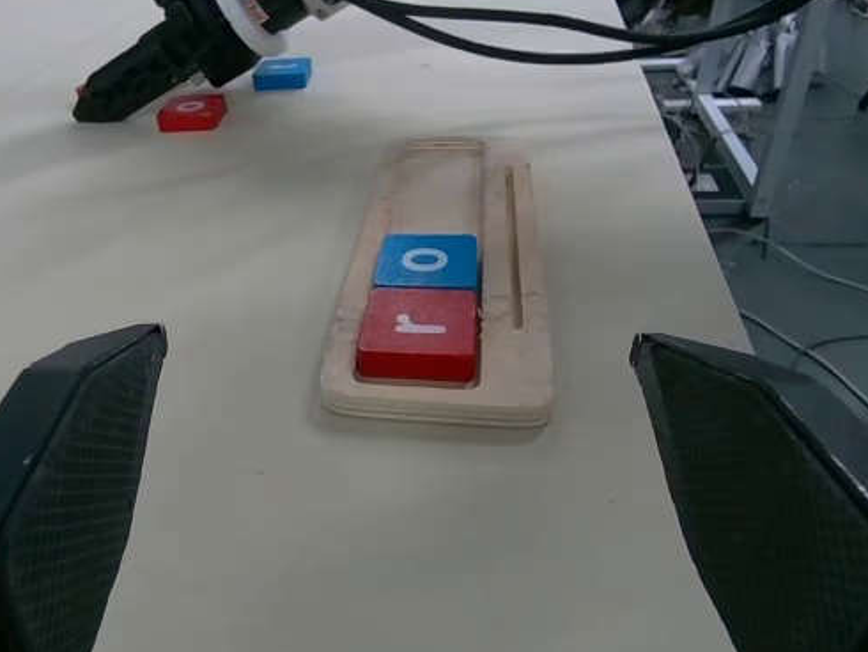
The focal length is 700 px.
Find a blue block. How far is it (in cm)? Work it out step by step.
Pixel: (282, 73)
Edges: (252, 74), (310, 74)
Size in pixels = 310 - 252 = 58 px
Actual size ≈ 3.3 cm
Depth = focal length · actual size / size in pixels = 700 · 3.3 / 58 = 39.8 cm
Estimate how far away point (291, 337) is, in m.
0.212
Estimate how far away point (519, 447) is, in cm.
17.0
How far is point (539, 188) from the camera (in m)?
0.272
